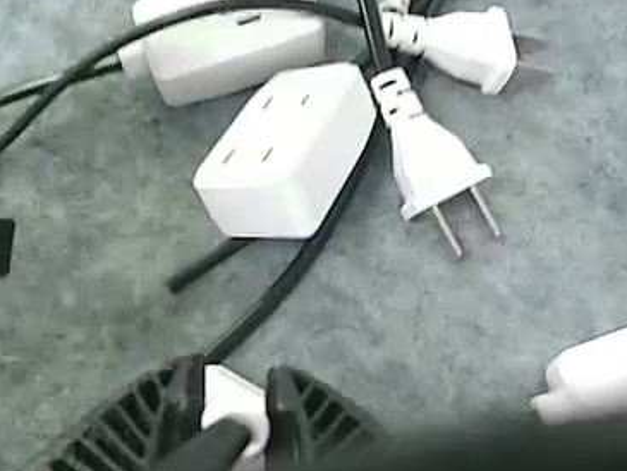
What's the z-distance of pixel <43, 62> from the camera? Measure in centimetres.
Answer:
24.2cm
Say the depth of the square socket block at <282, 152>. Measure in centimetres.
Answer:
18.3cm
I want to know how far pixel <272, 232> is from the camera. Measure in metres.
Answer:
0.189m
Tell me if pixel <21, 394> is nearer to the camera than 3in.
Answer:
nope
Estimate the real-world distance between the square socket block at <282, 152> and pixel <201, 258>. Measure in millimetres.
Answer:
44mm
